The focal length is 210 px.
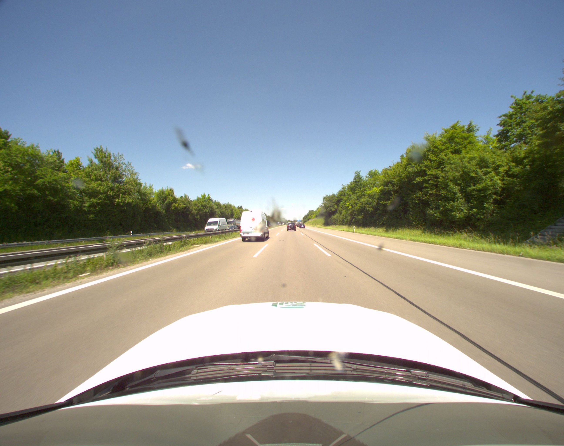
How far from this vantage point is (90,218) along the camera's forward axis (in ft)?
103

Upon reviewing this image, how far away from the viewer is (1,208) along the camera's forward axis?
23.0 metres

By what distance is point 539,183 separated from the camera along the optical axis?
12.4m

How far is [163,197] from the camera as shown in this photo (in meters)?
49.6

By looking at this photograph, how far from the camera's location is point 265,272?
653 cm

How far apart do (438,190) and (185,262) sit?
2205 centimetres

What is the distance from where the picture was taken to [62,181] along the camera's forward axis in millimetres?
27616

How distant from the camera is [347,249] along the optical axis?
11.9 meters

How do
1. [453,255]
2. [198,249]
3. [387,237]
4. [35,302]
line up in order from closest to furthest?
1. [35,302]
2. [453,255]
3. [198,249]
4. [387,237]

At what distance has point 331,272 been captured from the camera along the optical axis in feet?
20.9

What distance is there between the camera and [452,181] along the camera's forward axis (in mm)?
16630

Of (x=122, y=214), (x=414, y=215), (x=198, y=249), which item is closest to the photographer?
(x=198, y=249)

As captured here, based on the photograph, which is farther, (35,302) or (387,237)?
(387,237)

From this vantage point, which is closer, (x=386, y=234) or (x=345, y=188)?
(x=386, y=234)

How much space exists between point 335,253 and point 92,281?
29.1 feet

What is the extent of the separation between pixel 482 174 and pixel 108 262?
22.0 m

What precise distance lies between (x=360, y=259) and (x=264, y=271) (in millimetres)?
4254

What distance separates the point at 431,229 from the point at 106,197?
154 feet

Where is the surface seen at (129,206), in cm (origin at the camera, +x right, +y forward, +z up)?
(-2929, 3951, 279)

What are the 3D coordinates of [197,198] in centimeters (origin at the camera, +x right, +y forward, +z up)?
(-2988, 7124, 785)

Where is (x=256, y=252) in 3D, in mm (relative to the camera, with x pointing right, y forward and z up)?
(-1585, 11421, -1633)

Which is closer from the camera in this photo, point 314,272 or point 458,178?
point 314,272

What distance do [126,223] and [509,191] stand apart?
167 ft
